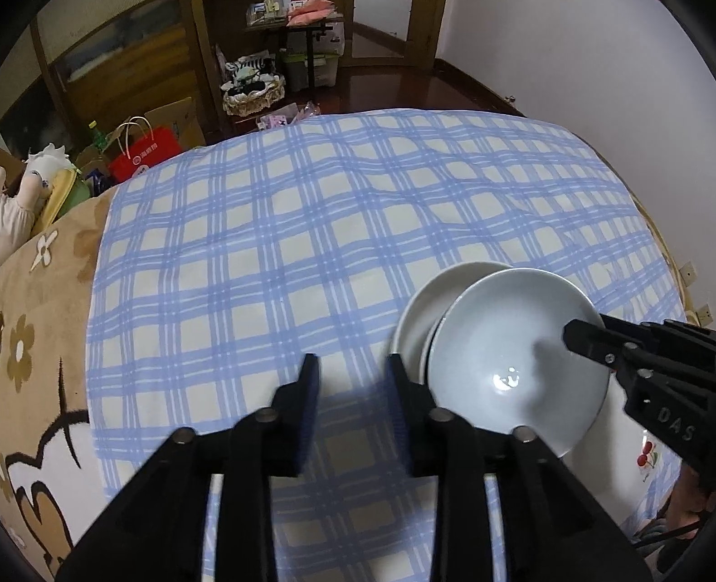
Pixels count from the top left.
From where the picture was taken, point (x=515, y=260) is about 23.6 centimetres away.
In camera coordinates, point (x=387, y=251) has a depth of 23.6 centimetres.
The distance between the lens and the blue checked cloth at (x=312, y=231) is 24.6 centimetres.
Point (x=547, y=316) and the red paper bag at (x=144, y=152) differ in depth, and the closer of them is point (x=547, y=316).
